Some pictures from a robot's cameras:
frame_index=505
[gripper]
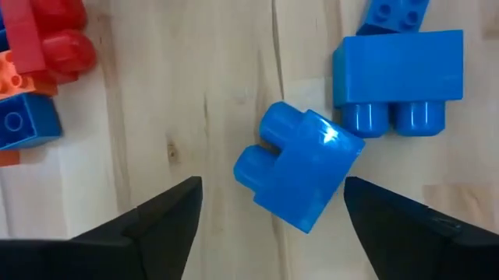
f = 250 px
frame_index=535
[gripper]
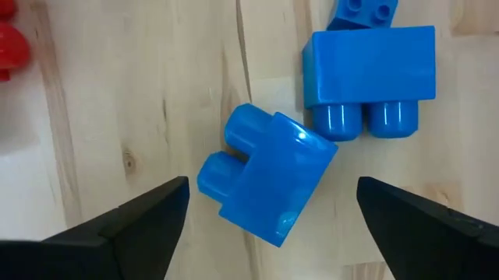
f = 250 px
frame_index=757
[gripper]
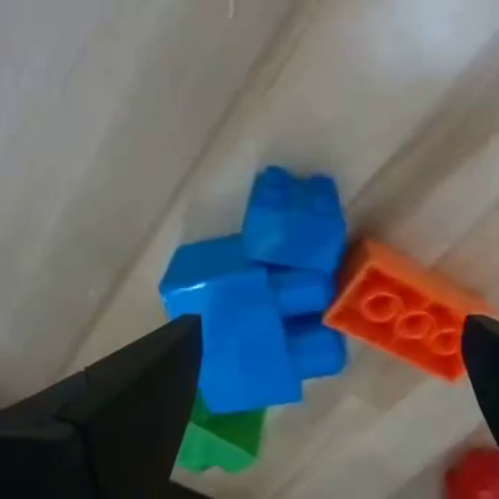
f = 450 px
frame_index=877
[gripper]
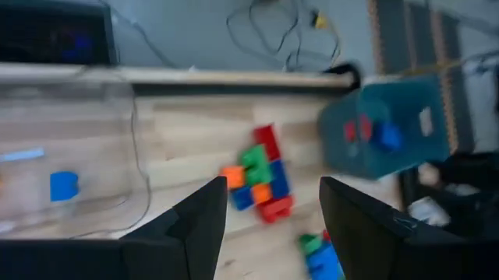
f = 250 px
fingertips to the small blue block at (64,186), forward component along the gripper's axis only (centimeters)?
15.6
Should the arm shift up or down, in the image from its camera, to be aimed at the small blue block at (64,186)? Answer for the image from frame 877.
down
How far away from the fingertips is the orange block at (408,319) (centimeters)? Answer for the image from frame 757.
6.8
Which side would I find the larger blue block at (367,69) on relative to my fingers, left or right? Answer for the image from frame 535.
right
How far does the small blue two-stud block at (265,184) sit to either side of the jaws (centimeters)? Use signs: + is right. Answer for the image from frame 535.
-0.3
